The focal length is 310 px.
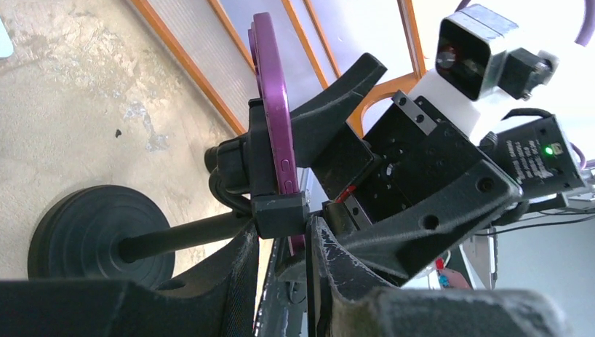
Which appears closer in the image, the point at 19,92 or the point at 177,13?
the point at 19,92

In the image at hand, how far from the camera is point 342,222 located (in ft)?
0.749

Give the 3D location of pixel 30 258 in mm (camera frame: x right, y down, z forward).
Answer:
(-173, 58, 204)

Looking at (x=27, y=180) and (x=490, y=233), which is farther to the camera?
(x=490, y=233)

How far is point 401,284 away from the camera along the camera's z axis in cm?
18.6

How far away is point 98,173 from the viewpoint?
26.4 cm

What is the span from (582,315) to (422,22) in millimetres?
3397

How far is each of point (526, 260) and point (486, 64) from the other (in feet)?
11.512

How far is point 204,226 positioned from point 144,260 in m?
0.091

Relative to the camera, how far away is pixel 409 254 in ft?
0.603

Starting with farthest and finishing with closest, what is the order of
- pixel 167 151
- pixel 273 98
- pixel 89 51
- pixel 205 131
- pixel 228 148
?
pixel 205 131 > pixel 167 151 > pixel 89 51 > pixel 228 148 > pixel 273 98

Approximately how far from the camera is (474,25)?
6.75 inches

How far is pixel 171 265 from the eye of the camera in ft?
0.978

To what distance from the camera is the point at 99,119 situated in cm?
27.8

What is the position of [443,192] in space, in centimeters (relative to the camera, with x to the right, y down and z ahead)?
(7.8, 1.3, 16.5)

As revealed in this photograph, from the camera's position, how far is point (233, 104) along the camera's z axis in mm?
489

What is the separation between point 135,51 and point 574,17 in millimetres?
710

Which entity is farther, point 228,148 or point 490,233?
point 490,233

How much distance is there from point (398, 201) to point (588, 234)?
11.960 ft

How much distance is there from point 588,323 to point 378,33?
131.17 inches

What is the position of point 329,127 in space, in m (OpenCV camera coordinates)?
(0.025, -0.031, 0.236)

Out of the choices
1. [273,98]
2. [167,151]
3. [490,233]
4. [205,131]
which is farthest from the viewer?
[490,233]

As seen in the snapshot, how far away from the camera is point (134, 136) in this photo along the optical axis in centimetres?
31.0
